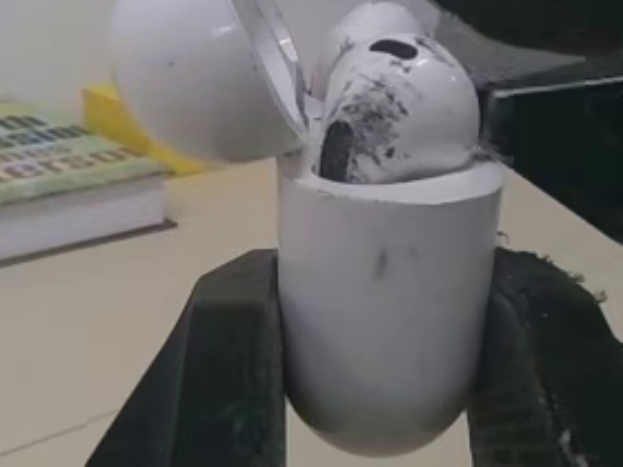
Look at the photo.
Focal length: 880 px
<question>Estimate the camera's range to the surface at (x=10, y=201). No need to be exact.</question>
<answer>Its depth is about 0.44 m.</answer>
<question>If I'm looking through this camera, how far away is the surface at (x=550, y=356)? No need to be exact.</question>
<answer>It's roughly 0.07 m from the lens.</answer>
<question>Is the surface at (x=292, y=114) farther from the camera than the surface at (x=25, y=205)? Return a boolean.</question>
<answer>False</answer>
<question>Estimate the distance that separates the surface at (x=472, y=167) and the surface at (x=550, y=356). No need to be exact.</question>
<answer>That's roughly 0.02 m.</answer>
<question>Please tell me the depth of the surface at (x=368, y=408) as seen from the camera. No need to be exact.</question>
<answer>That's 0.08 m.</answer>
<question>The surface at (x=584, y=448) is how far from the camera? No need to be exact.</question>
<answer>It's about 0.06 m away.</answer>
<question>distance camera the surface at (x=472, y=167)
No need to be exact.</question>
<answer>0.08 m.</answer>
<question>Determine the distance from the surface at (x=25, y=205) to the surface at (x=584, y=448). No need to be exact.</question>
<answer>Estimated: 0.42 m.</answer>
